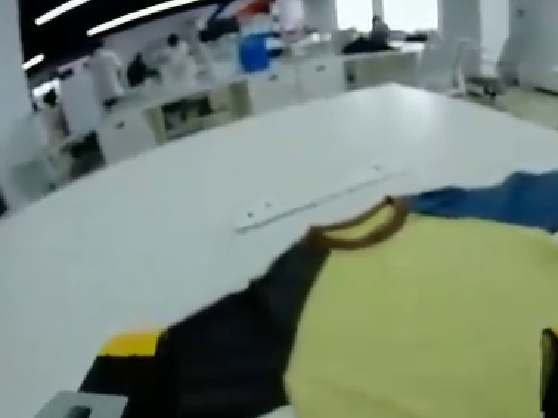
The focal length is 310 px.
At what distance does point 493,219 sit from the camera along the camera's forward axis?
1.071 ft

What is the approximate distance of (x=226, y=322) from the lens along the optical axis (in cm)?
29.7

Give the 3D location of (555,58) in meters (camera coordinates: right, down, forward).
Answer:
(3.654, -2.139, 2.676)

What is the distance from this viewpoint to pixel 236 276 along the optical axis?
1.197ft

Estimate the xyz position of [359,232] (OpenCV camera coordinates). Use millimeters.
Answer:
(97, 29, 374)

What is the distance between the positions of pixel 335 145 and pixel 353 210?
25.3cm

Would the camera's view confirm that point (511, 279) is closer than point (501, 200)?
Yes

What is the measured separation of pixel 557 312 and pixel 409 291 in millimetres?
154

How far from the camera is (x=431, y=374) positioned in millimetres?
203

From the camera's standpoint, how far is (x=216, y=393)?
22.7cm

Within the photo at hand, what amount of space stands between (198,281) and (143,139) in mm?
2022

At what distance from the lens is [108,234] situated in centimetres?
52.9

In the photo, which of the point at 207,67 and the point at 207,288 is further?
the point at 207,67

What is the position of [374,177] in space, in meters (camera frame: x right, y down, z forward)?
(0.154, -0.051, 0.494)

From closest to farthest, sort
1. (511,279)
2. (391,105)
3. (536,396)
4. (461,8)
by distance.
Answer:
1. (536,396)
2. (511,279)
3. (391,105)
4. (461,8)

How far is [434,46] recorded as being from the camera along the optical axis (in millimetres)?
2102

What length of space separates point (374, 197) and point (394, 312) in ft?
0.71

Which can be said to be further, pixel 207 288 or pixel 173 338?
pixel 207 288

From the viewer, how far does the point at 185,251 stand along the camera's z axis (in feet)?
1.42

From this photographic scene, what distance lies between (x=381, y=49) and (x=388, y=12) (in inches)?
137.84

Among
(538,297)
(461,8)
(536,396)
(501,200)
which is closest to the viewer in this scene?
(536,396)

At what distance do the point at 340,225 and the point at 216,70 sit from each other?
214.0 cm

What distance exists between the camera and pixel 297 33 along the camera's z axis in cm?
509.2
